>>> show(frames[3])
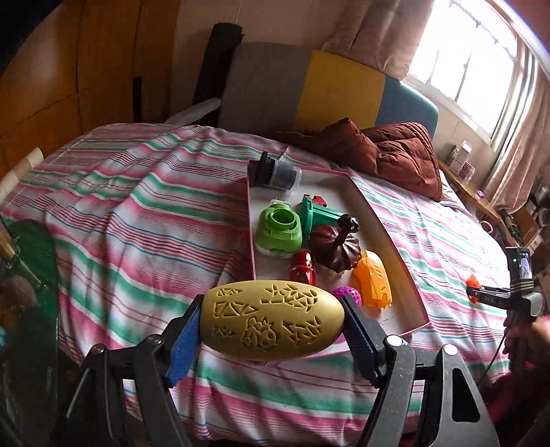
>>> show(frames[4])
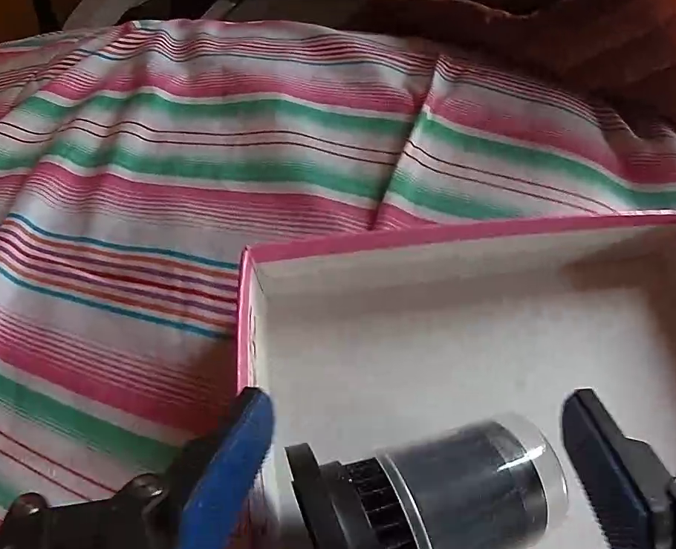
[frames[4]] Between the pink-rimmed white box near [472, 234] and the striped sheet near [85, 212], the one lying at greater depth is the striped sheet.
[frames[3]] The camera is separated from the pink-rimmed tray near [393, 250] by 254 millimeters.
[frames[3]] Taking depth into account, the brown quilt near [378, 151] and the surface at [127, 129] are 736 millimeters apart.
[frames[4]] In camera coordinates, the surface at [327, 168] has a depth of 214 millimeters.
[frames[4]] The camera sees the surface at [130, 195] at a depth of 217 millimeters.
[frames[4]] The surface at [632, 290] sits 167 millimeters from the camera.
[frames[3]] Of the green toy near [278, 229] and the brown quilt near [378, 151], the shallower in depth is the green toy.
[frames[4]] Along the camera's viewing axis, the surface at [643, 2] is 176 millimeters out.
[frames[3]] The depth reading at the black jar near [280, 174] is 304 millimeters.
